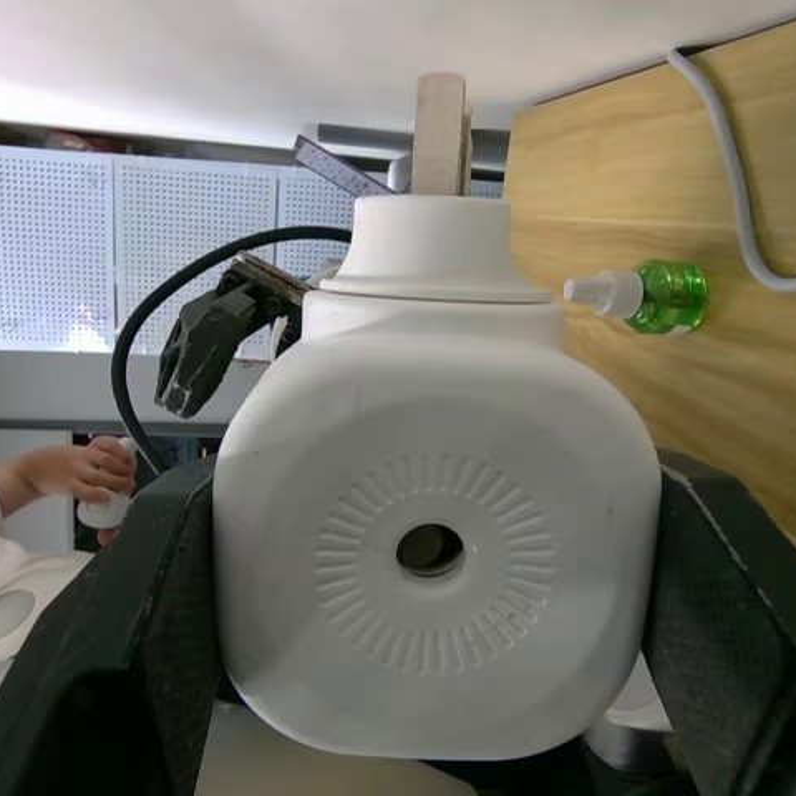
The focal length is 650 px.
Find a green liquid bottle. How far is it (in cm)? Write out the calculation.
Position in the image: (657, 297)
Opposite edges: (566, 297), (707, 297)
Span in pixels = 707 - 566 = 141 px
Physical span ~ 7.9 cm
Distance from the camera = focal length * physical span / span in pixels = 650 * 7.9 / 141 = 36.4 cm
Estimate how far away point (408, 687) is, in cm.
8.3
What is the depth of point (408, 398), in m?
0.074
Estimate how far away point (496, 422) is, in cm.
7.5
